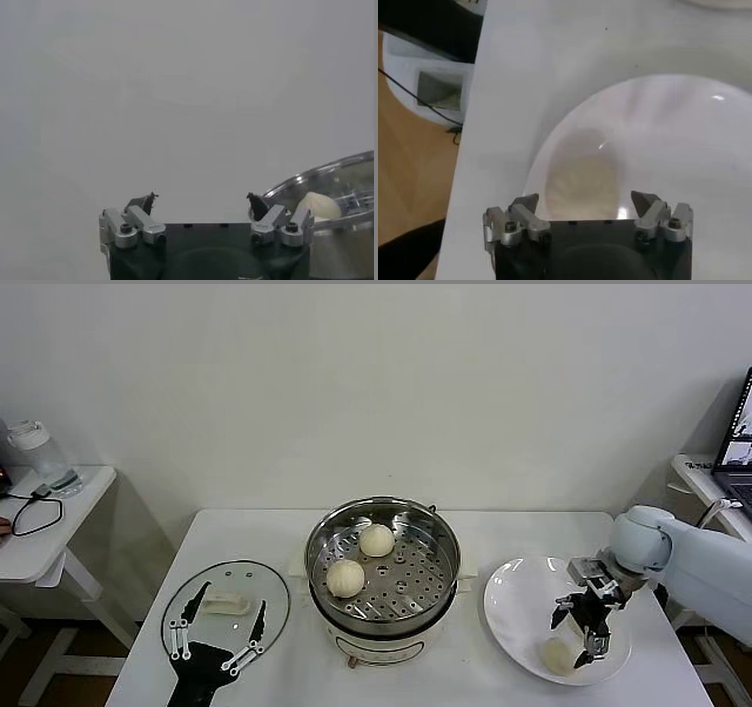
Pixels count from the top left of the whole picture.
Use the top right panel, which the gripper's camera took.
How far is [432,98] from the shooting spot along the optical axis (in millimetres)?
961

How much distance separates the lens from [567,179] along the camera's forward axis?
0.284 meters

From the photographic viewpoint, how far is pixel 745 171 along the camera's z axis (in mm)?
262

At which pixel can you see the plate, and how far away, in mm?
(699,137), 270 mm

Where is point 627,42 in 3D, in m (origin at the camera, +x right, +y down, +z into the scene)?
(0.076, -0.118, 0.301)

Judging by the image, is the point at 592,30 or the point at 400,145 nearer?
the point at 592,30

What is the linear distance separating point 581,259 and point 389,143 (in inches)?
54.07

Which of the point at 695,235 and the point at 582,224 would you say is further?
the point at 695,235

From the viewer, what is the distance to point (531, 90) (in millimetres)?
314

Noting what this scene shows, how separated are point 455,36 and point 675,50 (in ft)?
2.400

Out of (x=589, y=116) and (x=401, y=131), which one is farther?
(x=401, y=131)

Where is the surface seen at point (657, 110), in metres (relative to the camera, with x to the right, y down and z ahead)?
(0.103, -0.033, 0.273)

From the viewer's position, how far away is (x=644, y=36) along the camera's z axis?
11.77 inches

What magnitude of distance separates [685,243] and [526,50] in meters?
0.276

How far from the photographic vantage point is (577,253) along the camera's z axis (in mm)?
130

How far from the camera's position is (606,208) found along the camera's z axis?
0.925 ft

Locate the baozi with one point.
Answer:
[581, 183]

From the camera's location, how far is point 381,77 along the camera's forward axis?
4.145ft

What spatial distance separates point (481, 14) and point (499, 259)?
0.976 metres
